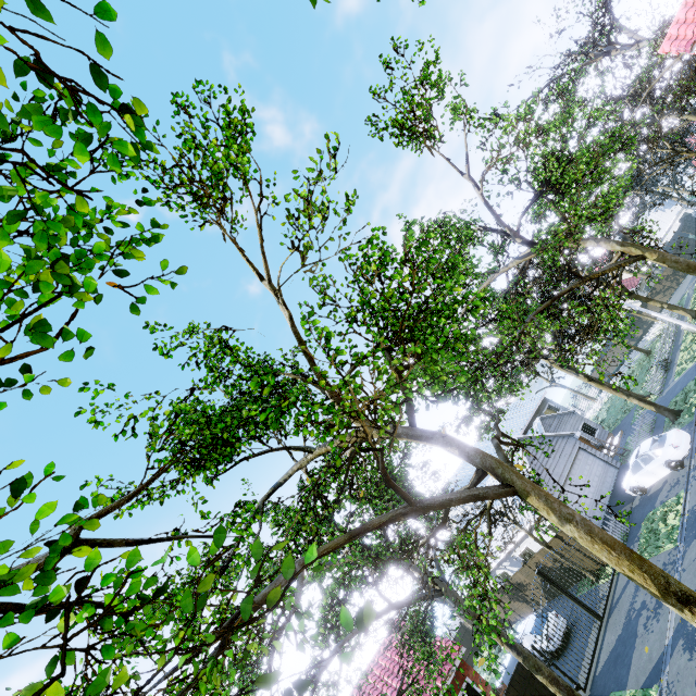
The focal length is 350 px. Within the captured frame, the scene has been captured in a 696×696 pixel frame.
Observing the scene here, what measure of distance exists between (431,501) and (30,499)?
21.5 ft

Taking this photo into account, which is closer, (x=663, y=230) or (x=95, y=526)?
(x=95, y=526)

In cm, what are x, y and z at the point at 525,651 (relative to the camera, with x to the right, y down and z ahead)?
(627, 1072, 1227)

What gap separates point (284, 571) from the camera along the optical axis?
2.18 meters

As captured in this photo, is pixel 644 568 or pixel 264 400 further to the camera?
pixel 644 568

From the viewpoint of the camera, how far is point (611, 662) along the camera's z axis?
13.2 meters

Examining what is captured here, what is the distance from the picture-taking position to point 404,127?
13.6 meters

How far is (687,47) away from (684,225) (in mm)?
53046

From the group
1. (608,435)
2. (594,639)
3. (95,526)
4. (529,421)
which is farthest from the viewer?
(529,421)

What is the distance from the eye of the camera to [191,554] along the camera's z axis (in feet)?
6.96

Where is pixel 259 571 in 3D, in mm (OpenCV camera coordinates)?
(-578, 1456, 2268)

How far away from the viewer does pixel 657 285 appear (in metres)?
44.6

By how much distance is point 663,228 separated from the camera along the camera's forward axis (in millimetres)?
61125

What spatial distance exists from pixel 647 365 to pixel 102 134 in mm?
44093

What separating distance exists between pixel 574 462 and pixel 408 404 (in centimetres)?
2086

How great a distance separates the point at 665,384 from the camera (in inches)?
1027

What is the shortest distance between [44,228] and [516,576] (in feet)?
99.1

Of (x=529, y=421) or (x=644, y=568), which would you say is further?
(x=529, y=421)

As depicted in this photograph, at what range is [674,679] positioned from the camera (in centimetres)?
1027

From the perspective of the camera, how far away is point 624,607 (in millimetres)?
14500

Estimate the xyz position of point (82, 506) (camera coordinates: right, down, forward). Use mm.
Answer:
(-1779, 1059, 2328)

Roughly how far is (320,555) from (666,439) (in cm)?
1963

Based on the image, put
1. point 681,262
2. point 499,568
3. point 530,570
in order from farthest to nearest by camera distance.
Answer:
point 499,568 → point 530,570 → point 681,262
